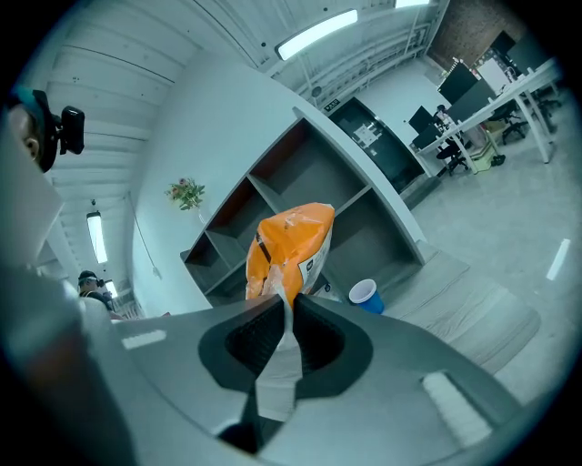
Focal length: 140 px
In the comparison between the surface at 235,262 and the surface at 193,273, the closer to the camera is the surface at 235,262.
Checking the surface at 192,116 against the surface at 298,241, the one with less depth is the surface at 298,241.
The distance separating the surface at 235,262 and the surface at 278,198 is roughly 13 inches.
As for the surface at 372,129 and the surface at 278,198, the farther away is the surface at 372,129.
The surface at 202,238 sits 22 inches from the camera.
